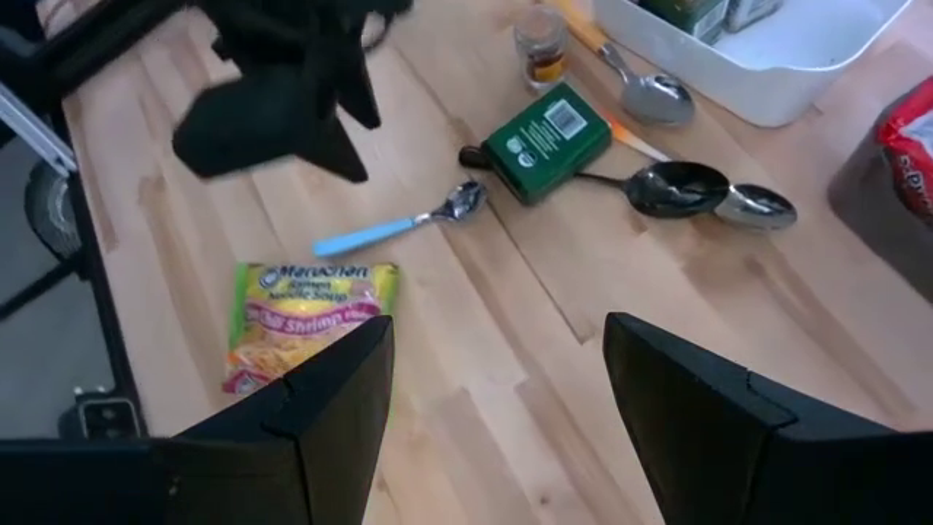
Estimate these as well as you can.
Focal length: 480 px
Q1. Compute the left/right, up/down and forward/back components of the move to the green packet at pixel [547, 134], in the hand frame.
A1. Move the gripper 50 mm to the right, 19 mm up and 265 mm forward.

